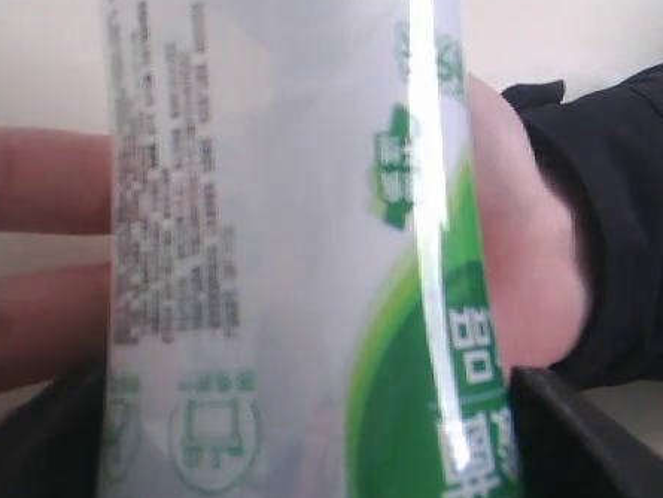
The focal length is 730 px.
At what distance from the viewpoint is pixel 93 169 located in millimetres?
126

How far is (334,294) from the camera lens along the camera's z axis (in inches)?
3.44

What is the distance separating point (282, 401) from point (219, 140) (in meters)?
0.033

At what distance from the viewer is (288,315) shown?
8.7cm

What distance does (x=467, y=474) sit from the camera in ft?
0.294

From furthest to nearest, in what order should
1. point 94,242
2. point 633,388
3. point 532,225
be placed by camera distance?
point 633,388 > point 94,242 > point 532,225

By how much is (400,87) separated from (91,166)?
0.198 ft

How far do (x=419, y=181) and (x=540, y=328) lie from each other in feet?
0.297

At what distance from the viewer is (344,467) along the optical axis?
85mm

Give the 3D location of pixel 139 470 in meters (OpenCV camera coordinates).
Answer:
(-0.024, 0.027, 0.091)

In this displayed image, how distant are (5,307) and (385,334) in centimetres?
5.9

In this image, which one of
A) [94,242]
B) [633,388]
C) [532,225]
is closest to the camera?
[532,225]

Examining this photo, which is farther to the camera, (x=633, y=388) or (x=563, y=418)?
(x=633, y=388)

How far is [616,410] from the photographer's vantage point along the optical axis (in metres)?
0.296

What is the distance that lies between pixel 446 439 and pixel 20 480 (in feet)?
0.161

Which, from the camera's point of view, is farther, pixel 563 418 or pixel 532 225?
pixel 532 225

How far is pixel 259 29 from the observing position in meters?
0.091

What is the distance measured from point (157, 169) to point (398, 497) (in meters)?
0.050

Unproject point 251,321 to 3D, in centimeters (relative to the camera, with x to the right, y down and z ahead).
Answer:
(-1.0, 0.9, 8.7)

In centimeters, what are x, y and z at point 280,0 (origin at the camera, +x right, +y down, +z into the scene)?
(-0.6, -3.1, 9.1)

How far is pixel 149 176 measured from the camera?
3.72 inches

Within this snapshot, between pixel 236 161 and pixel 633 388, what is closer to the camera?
pixel 236 161

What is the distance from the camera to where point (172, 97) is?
94 mm
